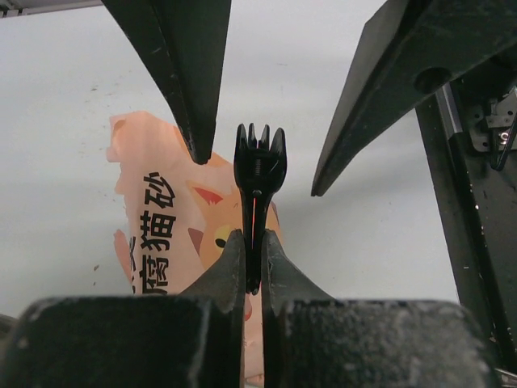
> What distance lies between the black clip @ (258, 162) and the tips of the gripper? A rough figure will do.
3 cm
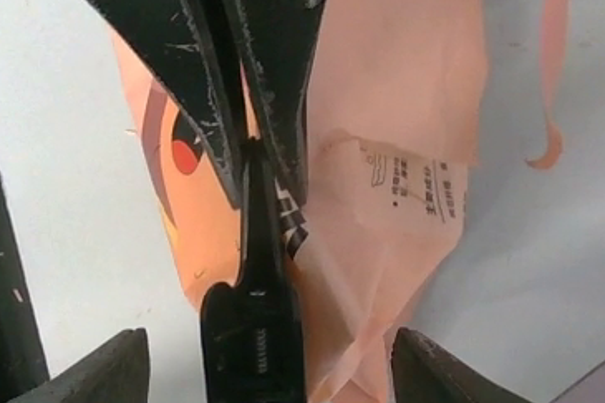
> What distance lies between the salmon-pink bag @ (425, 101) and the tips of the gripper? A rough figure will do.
12 cm
